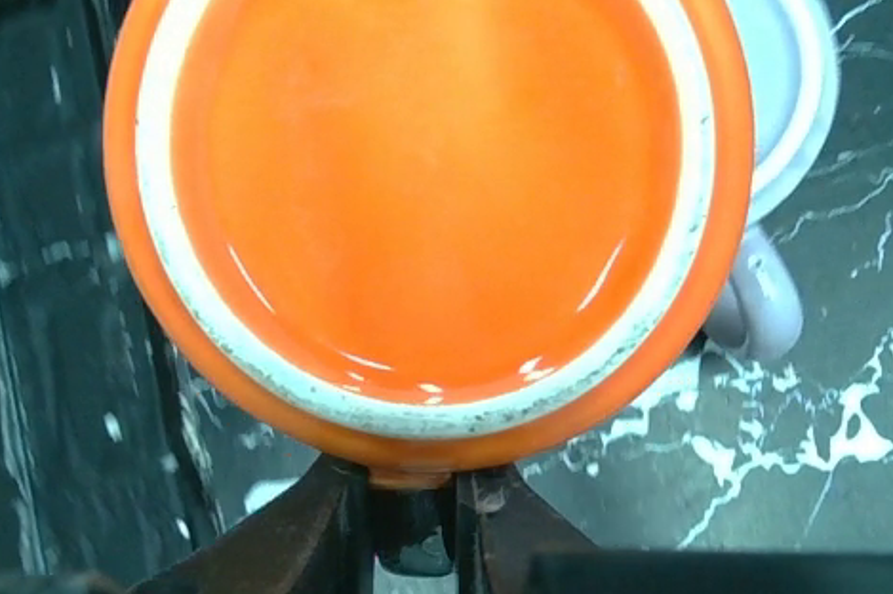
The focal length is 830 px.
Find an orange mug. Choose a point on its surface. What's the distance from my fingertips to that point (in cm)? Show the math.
Where the fingertips would meet: pixel (416, 438), depth: about 14.9 cm
Orange mug: pixel (427, 92), depth: about 10.2 cm
Ahead = object depth - fingertip depth = 10.2 - 14.9 = -4.7 cm
Right of the fingertips: about 0.4 cm
Down from the fingertips: about -4.8 cm
Total distance = sqrt(ahead^2 + right^2 + down^2) = sqrt((-4.7)^2 + 0.4^2 + (-4.8)^2) = 6.7 cm
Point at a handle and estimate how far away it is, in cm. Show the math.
Position in the image: (753, 322)
Edge pixels: (741, 354), (782, 262)
Apparent size = sqrt((782 - 741)^2 + (354 - 262)^2) = 101 px
Physical size: about 3.0 cm
Depth = focal length * physical size / apparent size = 830 * 3.0 / 101 = 24.7 cm
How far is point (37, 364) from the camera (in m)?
0.342
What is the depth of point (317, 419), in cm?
10.6
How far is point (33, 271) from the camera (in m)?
0.347
